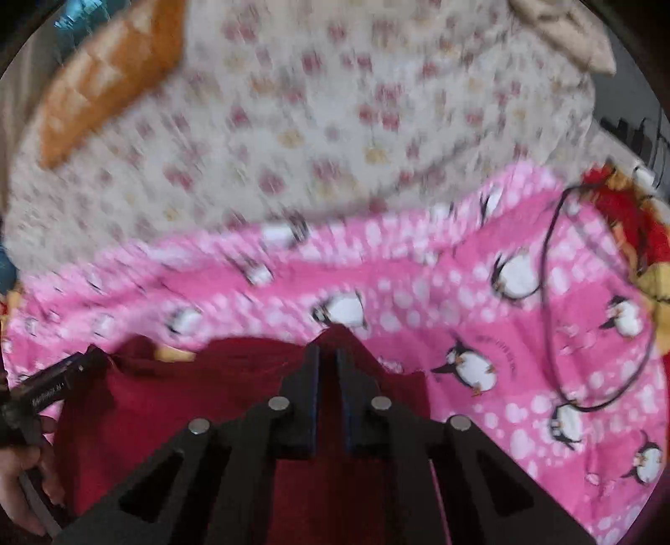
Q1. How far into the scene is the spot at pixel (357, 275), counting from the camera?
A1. approx. 27.0 centimetres

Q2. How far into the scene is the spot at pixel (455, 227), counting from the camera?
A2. approx. 24.5 centimetres

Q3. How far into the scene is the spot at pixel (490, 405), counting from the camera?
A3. approx. 14.0 centimetres

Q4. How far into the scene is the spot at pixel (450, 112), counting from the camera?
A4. approx. 22.9 centimetres

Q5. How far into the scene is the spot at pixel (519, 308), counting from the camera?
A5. approx. 18.1 centimetres

